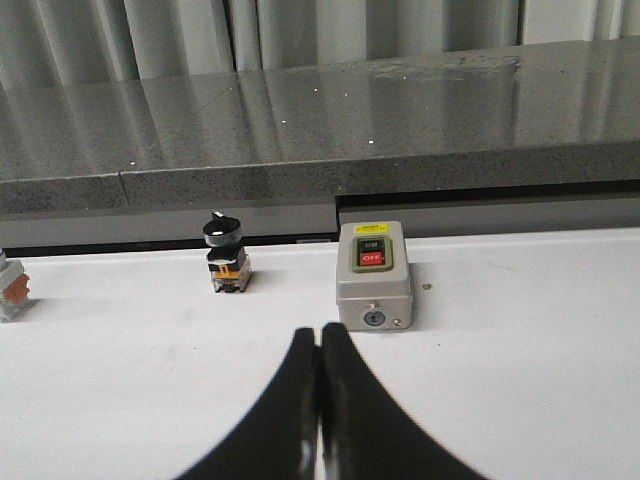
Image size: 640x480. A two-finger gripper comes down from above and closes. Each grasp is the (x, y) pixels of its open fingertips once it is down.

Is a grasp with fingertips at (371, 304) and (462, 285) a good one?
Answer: No

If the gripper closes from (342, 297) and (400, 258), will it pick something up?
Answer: No

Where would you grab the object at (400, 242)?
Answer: [[328, 280], [420, 276]]

